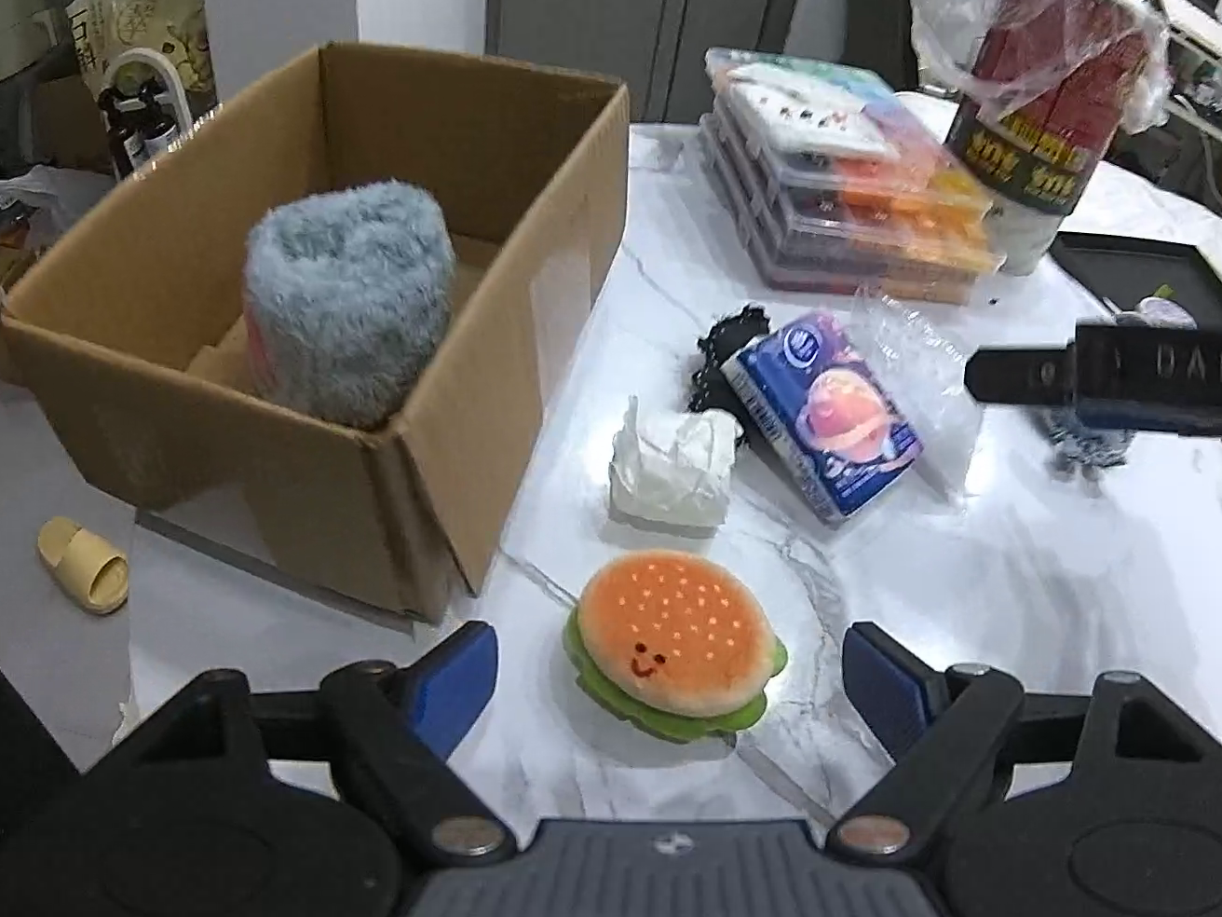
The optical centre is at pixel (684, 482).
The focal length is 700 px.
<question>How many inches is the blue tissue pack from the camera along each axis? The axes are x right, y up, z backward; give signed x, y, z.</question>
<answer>(2.2, 0.8, -10.0)</answer>
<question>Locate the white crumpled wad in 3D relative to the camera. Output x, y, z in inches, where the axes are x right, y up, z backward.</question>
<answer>(0.0, 0.2, -9.1)</answer>
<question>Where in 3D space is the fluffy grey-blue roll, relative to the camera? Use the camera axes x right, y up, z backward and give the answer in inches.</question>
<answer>(-4.0, 2.1, -7.8)</answer>
